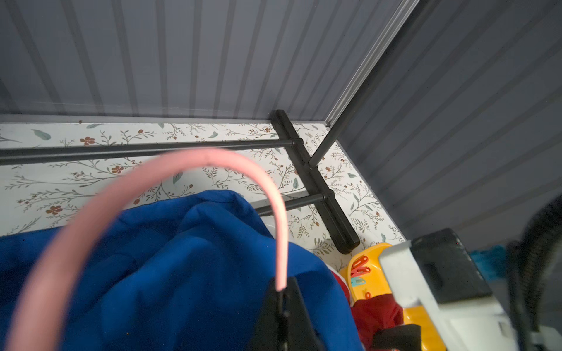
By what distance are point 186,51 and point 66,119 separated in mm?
247

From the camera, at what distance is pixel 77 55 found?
1.046ft

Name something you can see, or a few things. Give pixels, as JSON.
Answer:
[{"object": "pink hanger hook", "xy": [194, 158]}]

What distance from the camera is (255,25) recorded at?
1.293 ft

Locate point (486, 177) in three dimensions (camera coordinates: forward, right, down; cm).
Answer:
(42.0, 44.0, 0.4)

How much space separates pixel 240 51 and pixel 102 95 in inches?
10.97

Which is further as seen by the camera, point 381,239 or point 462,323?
point 381,239

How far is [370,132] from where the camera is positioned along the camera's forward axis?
0.626 meters

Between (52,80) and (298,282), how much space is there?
0.491 m

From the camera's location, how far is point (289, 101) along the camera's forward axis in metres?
0.592

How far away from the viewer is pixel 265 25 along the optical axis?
400 mm

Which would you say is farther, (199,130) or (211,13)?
(199,130)

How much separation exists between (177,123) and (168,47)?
14.0 cm

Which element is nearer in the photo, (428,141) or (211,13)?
(211,13)

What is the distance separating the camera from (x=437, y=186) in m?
0.496

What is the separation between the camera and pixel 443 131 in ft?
1.553

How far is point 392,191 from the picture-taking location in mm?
590

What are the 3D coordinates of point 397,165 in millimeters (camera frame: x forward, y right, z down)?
(570, 339, -28)
